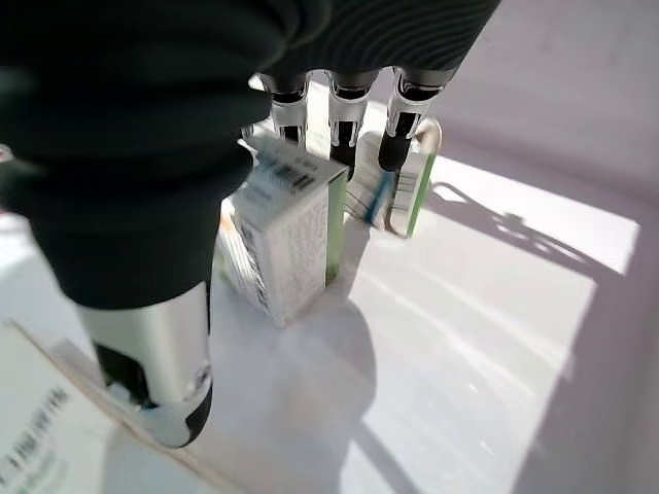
> The spot at pixel (x=29, y=94) — depth? Report lengths in inches.
1.6
> Say the depth of the spot at pixel (x=95, y=146). Report lengths in inches.
1.8
> Please verify whether the lens is less than 3 inches from the spot at pixel (x=206, y=75). Write 1 for yes and 0 for no.
1
> depth from camera for the spot at pixel (x=140, y=43)
Report lengths in inches.
1.6
